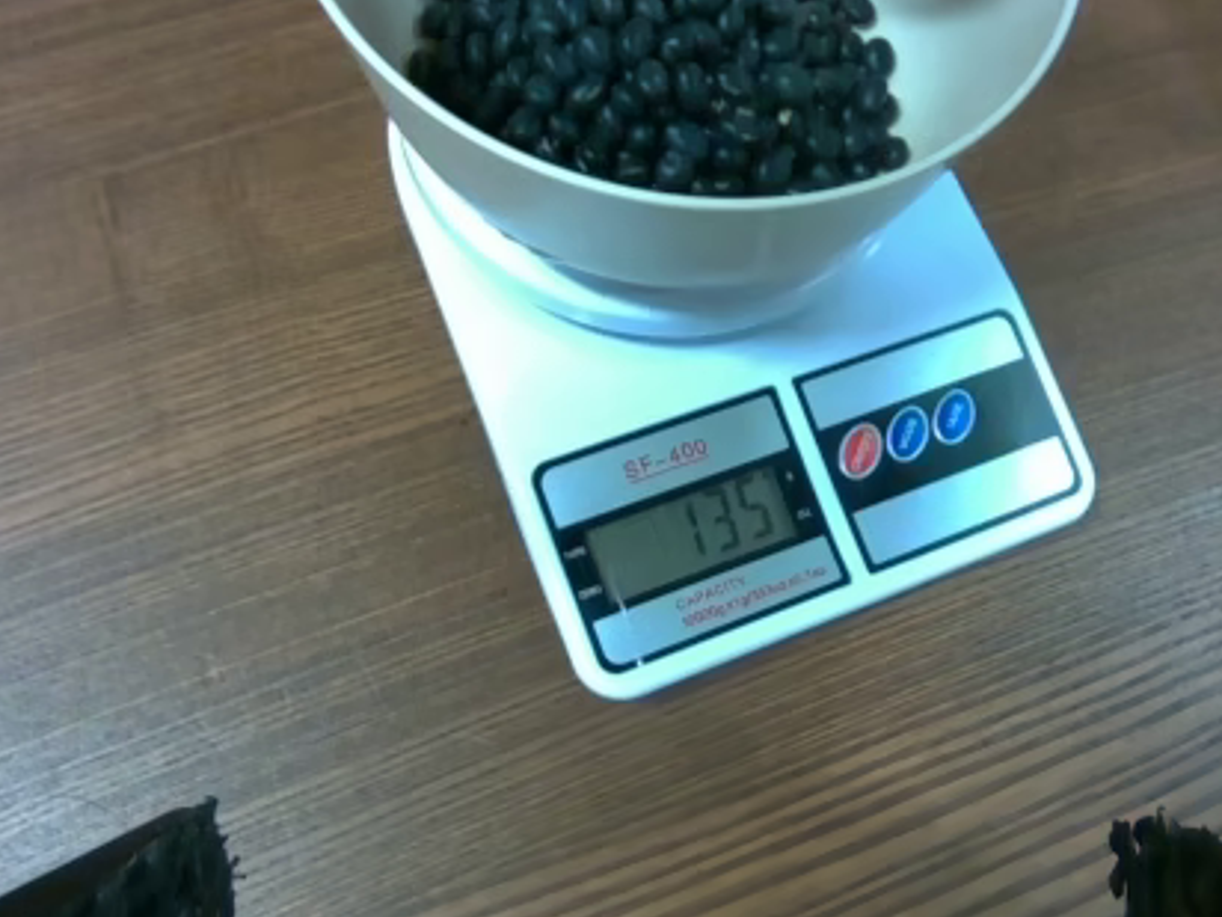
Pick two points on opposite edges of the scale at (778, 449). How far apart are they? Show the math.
True size ≈ 15.0 cm
Opposite edges: (485, 425), (983, 233)
Size in pixels = sqrt((983 - 485)^2 + (425 - 233)^2) = 534 px
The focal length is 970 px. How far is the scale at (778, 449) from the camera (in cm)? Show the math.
Depth = focal length * true size / size in pixels = 970 * 15.0 / 534 = 27.2 cm
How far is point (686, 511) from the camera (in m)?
0.246
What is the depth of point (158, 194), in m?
0.273
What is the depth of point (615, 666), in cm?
23.6
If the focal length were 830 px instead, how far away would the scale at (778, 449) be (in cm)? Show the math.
Depth = focal length * true size / size in pixels = 830 * 15.0 / 534 = 23.3 cm
